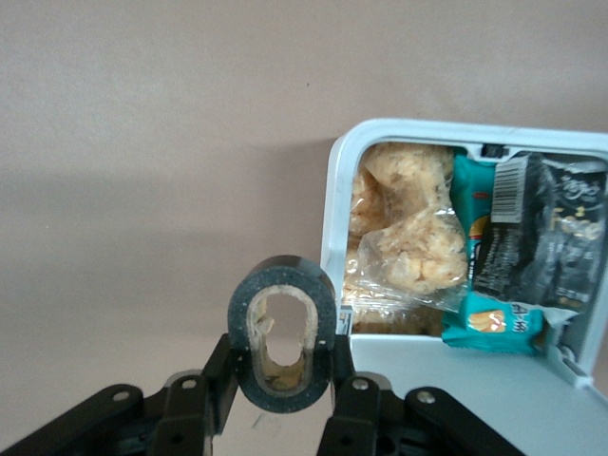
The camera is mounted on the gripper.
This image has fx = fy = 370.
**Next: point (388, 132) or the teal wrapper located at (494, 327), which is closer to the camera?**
point (388, 132)

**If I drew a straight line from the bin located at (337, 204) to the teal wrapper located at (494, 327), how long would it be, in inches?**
~4.5 in

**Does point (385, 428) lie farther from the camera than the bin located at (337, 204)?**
nope

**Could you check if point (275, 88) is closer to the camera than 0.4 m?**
yep

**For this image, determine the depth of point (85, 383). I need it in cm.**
~33.3 cm

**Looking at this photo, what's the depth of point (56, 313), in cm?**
~31.7 cm

